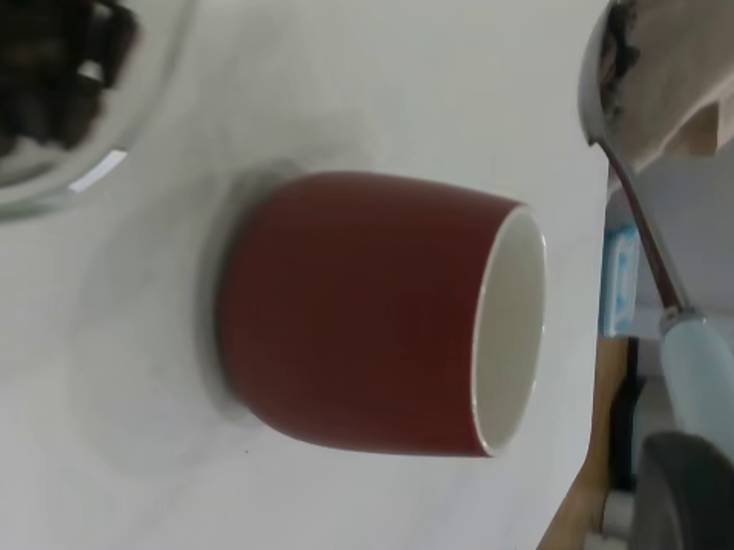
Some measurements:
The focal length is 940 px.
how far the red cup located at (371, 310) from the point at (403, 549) 244mm
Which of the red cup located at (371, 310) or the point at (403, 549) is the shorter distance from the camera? The red cup located at (371, 310)
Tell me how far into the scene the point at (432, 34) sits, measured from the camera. 439mm
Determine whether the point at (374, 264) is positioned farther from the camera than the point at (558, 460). Nope
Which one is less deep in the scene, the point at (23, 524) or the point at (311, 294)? The point at (23, 524)
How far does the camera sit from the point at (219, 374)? 304mm
